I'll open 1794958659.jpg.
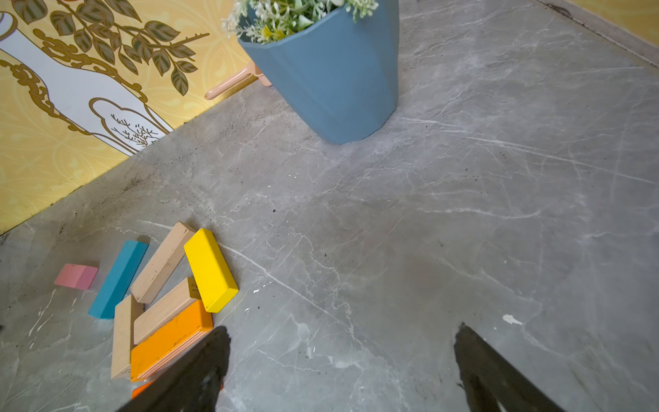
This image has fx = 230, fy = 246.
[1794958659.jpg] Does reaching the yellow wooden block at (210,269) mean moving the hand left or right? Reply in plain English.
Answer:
Left, no doubt.
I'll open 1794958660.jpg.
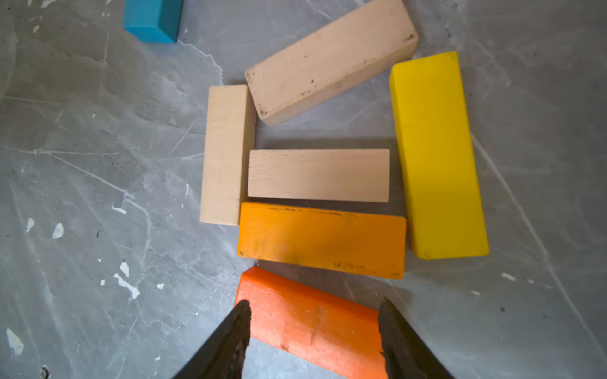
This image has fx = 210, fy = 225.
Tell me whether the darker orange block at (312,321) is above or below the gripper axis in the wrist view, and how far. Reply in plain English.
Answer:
About 1.5 centimeters down.
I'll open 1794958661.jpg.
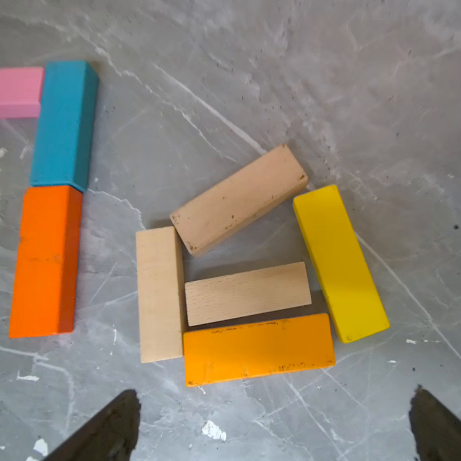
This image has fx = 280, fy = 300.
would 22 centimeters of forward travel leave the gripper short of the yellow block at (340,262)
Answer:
no
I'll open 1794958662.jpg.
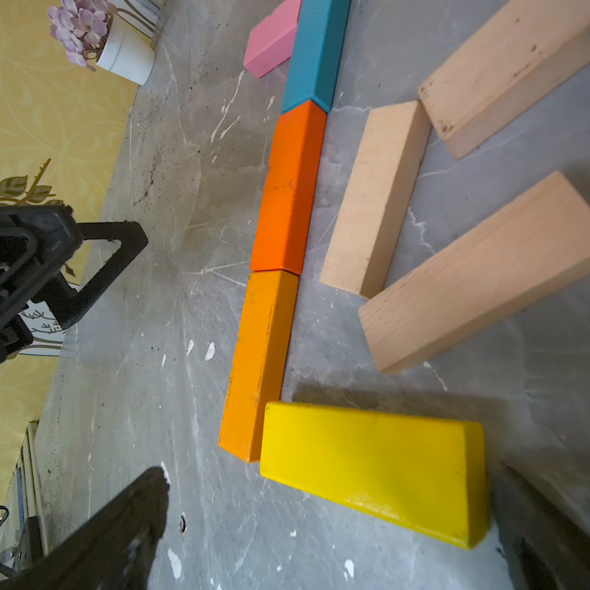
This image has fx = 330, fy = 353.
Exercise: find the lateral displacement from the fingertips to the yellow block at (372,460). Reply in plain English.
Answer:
Around 1.6 centimeters right.
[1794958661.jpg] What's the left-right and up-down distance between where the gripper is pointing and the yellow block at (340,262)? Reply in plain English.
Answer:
It needs 4.4 centimeters right and 0.1 centimeters up.
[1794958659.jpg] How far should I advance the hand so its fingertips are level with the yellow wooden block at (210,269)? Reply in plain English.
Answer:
Estimated 12.8 centimeters.
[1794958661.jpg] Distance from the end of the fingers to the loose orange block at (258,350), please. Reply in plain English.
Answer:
approx 7.3 centimeters
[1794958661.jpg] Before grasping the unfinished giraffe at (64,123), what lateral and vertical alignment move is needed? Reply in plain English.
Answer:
Jog 14.7 centimeters left and 7.4 centimeters up.
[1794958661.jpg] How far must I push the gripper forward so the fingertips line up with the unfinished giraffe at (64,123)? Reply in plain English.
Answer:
14.8 centimeters along the approach axis.
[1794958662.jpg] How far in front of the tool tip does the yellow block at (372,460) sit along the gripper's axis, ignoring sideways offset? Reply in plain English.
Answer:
Estimated 1.5 centimeters.
